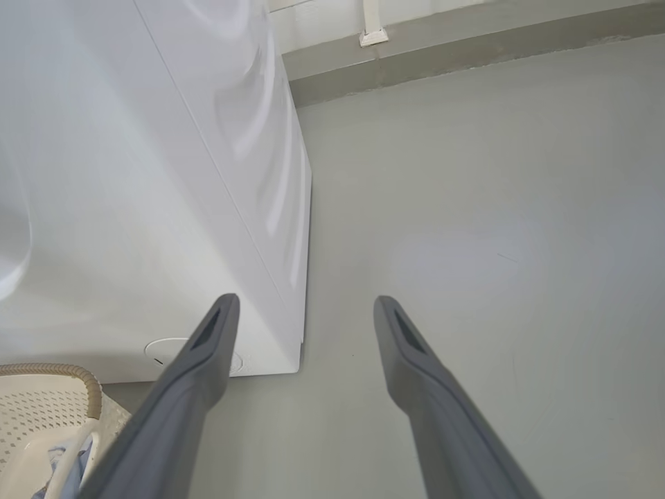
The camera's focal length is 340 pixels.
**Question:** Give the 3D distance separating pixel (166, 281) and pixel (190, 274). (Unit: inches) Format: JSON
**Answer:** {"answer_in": 0.9}

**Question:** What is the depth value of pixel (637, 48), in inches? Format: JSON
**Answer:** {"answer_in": 28.9}

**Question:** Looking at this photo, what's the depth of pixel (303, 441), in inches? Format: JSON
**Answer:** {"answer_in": 14.2}

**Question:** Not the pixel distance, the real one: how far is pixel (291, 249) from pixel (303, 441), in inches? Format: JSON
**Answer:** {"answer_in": 8.5}

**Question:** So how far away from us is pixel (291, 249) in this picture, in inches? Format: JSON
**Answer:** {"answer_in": 17.1}

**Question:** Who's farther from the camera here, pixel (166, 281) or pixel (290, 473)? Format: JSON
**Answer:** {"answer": "pixel (290, 473)"}

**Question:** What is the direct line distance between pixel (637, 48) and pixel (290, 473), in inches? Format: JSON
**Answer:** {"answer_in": 40.0}

